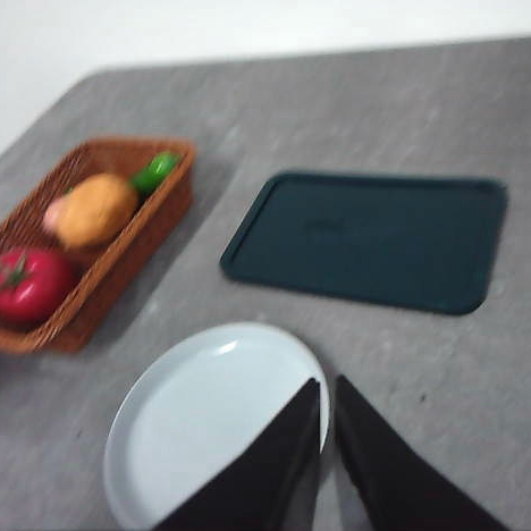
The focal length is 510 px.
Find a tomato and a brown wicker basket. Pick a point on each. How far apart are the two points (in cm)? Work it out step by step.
Tomato: at (26, 285), depth: about 49.0 cm
Brown wicker basket: at (112, 278), depth: about 51.5 cm
Offset across the image: about 7.2 cm
Depth offset = 51.5 - 49.0 = 2.5 cm
Total distance = sqrt(offset across the image^2 + depth offset^2) = sqrt(7.2^2 + 2.5^2) = 7.6 cm
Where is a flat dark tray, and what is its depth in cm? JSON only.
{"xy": [372, 238], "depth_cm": 50.0}
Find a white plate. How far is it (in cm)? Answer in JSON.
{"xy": [208, 426], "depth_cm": 41.7}
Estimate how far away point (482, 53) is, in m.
0.659
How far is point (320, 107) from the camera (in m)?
0.680
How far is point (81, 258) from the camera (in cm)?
59.5
